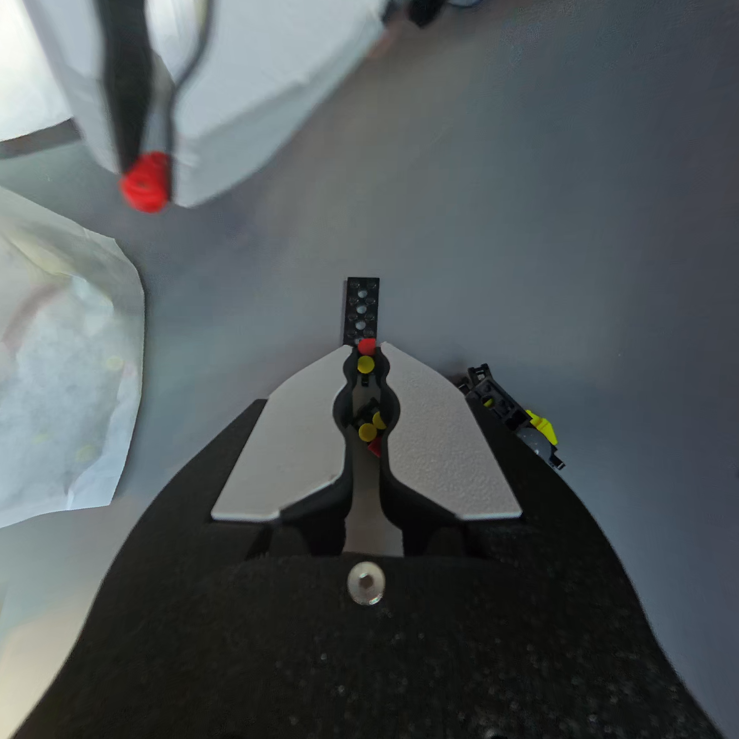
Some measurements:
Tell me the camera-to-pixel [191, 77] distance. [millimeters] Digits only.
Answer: 55
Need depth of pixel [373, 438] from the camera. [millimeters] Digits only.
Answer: 136
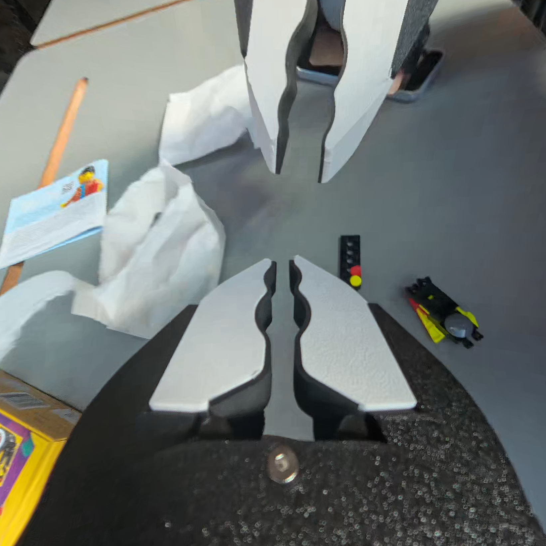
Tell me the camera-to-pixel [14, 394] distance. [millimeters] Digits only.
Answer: 212
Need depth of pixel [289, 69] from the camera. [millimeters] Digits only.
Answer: 137
